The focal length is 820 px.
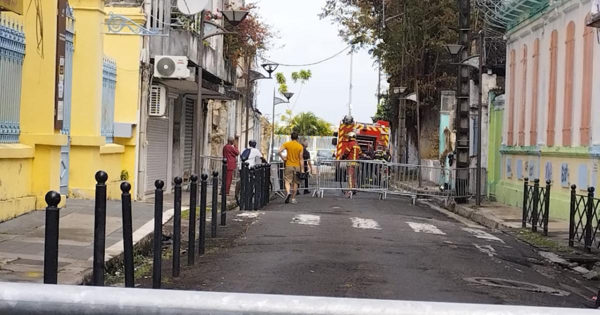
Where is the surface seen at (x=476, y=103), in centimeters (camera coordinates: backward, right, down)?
(-3048, 658, -202)

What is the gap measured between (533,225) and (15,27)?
1032 cm

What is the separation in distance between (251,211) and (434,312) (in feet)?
51.6

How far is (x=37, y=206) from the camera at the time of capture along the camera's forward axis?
12836 mm

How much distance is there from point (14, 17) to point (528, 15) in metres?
15.7

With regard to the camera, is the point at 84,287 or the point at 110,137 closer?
the point at 84,287

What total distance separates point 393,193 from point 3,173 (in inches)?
612

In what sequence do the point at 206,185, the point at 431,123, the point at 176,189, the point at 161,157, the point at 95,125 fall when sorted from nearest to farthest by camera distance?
the point at 176,189 < the point at 206,185 < the point at 95,125 < the point at 161,157 < the point at 431,123

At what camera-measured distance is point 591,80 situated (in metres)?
17.6

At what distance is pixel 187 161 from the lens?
2742cm

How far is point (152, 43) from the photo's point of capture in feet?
65.9

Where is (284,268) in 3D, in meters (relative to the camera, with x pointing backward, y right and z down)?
(-9.41, -0.18, 1.27)

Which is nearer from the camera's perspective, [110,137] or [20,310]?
[20,310]

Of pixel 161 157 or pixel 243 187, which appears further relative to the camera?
pixel 161 157

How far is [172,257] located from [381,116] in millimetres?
46680

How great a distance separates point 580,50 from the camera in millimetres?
18547

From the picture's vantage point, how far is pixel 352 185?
25969mm

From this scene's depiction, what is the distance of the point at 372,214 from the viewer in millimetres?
18422

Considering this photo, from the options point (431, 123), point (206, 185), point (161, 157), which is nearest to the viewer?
point (206, 185)

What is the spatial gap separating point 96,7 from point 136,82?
3461 mm

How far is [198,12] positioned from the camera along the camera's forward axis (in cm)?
1911

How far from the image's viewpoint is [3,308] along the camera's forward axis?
6.91 ft

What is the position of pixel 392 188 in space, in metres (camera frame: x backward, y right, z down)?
(-26.19, 2.95, 1.00)
